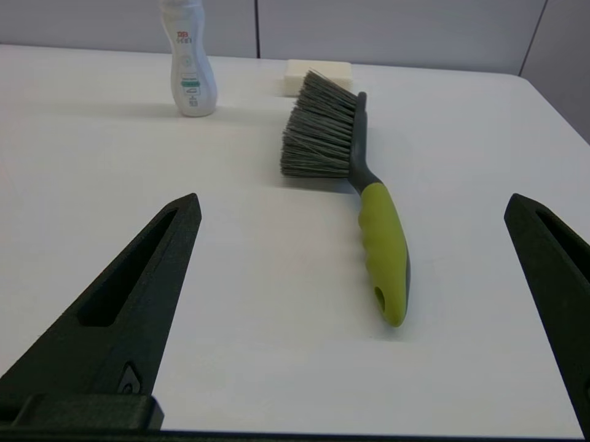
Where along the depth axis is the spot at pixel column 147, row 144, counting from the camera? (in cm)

43.8 cm.

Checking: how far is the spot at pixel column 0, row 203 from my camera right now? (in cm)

36.9 cm.

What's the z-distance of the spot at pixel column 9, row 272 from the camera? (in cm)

31.1 cm.

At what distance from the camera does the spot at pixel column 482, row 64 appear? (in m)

0.581 m.

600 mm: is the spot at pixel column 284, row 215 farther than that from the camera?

No.

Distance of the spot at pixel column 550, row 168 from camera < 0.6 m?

Yes.

